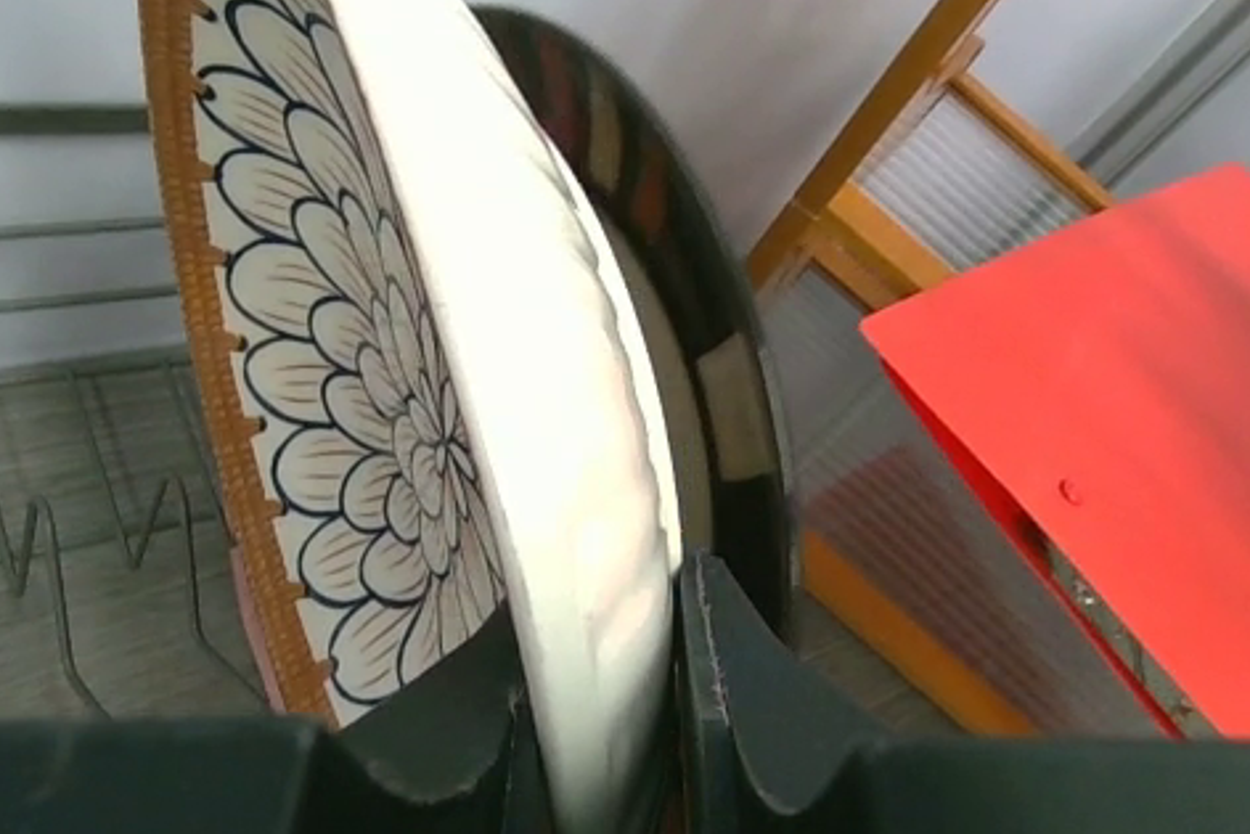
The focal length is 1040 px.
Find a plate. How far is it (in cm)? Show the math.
Location: (684, 274)
Edge pixels: (565, 29), (792, 600)
Size in the image = √((792 − 565)² + (600 − 29)²) = 614 px
Physical size ≈ 12.1 cm
Depth = focal length × physical size / size in the image = 1040 × 12.1 / 614 = 20.5 cm
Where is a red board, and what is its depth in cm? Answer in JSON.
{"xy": [1248, 443], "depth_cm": 34.7}
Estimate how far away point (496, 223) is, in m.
0.091
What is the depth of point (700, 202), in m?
0.188
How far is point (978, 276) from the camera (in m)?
0.339
